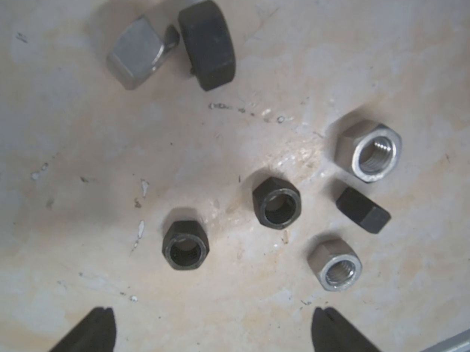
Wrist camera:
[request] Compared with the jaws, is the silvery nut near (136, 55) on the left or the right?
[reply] left
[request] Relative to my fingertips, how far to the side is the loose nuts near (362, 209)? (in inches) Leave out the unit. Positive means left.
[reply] -2.8
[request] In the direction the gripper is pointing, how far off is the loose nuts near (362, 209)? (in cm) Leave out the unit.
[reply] 3.3
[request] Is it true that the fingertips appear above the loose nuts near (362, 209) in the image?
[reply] no
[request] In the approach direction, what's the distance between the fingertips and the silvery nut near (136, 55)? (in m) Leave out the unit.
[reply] 0.022
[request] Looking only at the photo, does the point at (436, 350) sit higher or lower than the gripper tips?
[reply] lower
